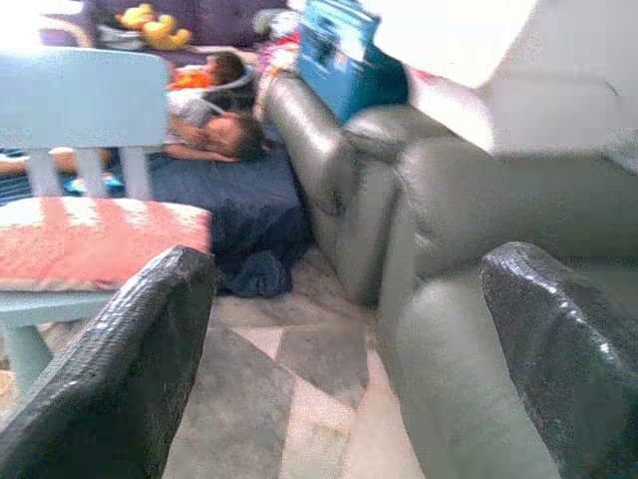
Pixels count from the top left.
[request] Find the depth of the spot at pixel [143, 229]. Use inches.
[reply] Approximately 31.0 in.
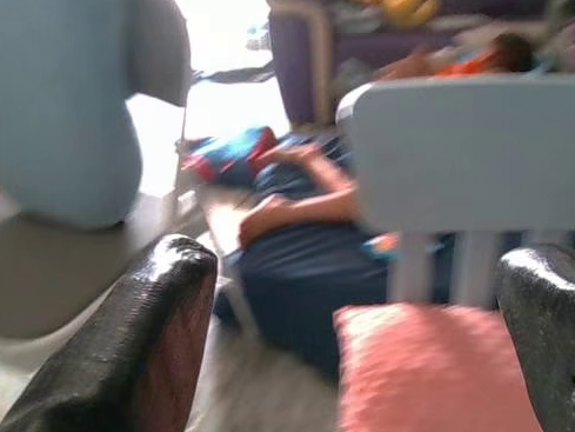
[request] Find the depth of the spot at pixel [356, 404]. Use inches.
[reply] Approximately 20.0 in.
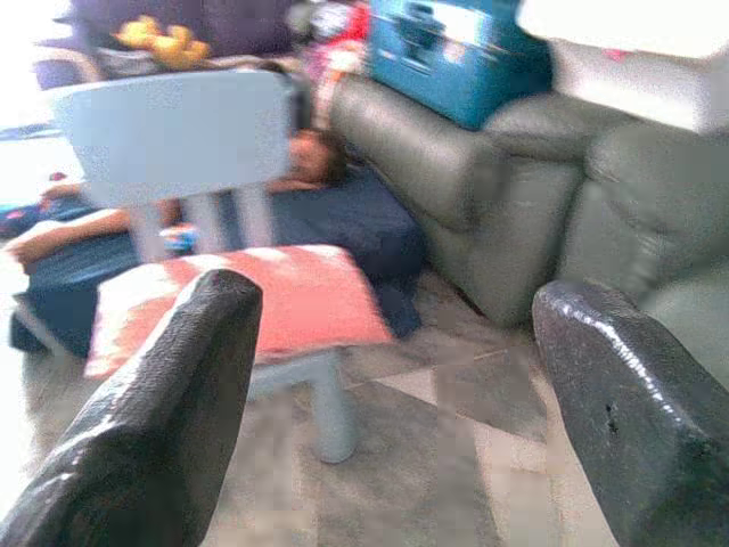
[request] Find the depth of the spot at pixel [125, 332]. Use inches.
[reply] Approximately 25.6 in.
